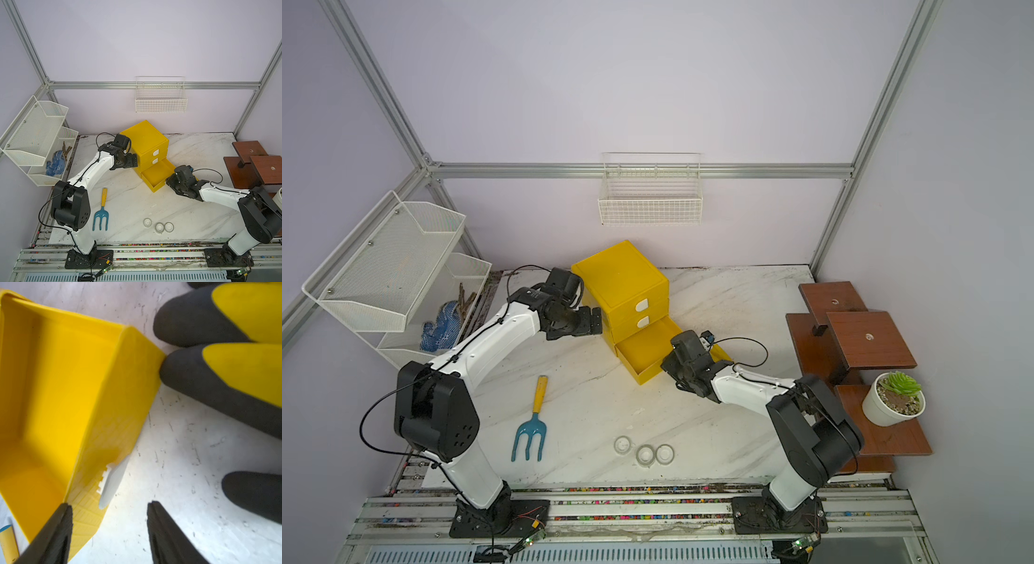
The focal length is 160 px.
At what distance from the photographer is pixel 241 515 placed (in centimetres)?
11.7

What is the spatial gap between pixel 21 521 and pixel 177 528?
0.156 meters

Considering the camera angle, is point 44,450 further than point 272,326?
Yes

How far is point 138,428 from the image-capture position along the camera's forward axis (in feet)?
0.436

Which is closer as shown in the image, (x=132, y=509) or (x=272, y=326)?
(x=272, y=326)

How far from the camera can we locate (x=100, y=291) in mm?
148

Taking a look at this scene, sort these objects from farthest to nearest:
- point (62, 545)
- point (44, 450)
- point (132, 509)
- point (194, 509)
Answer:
1. point (44, 450)
2. point (132, 509)
3. point (194, 509)
4. point (62, 545)

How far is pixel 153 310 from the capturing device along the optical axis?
12.9cm

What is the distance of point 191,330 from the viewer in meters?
0.097

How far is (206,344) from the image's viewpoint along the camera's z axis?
3.59 inches

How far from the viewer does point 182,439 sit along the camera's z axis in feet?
0.421

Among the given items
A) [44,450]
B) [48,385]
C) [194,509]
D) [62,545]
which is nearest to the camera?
[62,545]

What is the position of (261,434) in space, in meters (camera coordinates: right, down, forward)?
(0.068, 0.006, 0.109)

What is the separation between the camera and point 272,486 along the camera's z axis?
0.091m

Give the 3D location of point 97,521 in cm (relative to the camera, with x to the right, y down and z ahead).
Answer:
(-4.4, 9.1, 15.5)

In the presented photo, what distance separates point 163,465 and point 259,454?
0.059 meters

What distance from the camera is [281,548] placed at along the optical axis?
111 mm

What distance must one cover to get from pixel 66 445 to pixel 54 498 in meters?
0.061

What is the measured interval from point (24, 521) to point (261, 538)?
191 mm

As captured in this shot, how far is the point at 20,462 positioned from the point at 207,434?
225 mm

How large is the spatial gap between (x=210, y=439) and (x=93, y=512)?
0.352 ft

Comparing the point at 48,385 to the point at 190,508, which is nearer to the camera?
the point at 190,508

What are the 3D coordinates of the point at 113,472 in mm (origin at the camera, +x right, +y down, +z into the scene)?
(-20, 32, 112)
